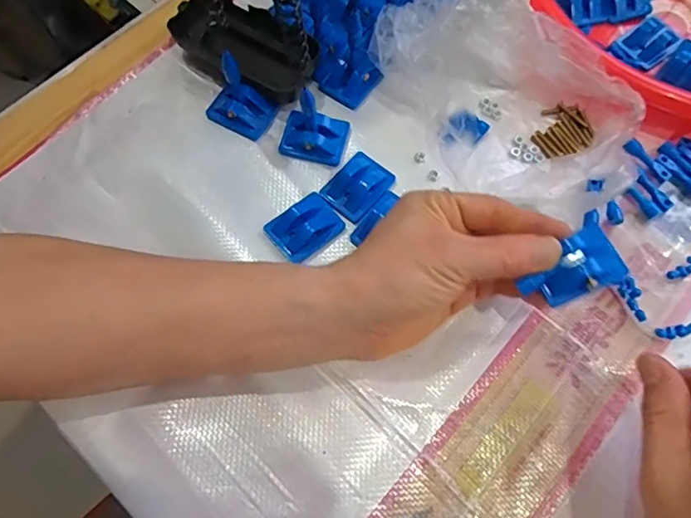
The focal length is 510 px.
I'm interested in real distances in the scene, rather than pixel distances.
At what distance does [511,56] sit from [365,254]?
19.3 cm

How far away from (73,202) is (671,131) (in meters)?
0.422

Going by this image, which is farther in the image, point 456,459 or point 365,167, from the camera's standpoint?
point 365,167

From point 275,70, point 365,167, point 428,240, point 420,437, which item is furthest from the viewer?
point 275,70

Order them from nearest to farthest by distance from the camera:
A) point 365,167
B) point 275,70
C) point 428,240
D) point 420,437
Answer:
point 428,240 → point 420,437 → point 365,167 → point 275,70

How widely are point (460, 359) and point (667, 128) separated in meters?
0.231

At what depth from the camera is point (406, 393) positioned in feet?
0.984

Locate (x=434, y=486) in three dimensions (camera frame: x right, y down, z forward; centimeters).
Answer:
(5.0, 12.6, 28.2)

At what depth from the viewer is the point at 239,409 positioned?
301 millimetres

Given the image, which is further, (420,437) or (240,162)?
(240,162)

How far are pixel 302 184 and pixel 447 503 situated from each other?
220 millimetres

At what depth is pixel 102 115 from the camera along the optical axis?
0.379 metres

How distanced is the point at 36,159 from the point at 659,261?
428 millimetres

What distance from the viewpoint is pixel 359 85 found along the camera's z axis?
0.371 meters

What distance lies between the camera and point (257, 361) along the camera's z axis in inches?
10.90

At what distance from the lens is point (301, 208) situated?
0.332 meters

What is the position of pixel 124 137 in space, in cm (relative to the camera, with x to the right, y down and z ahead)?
(-15.6, -8.6, 37.0)

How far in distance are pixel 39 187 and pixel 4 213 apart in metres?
0.027

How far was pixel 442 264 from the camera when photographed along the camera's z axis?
254mm

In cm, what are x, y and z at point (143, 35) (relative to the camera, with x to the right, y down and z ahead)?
(-15.4, -17.1, 39.9)

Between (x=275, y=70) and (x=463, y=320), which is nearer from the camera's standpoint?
(x=463, y=320)

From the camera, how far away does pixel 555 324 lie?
0.312m

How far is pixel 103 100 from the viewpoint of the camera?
38.4 centimetres
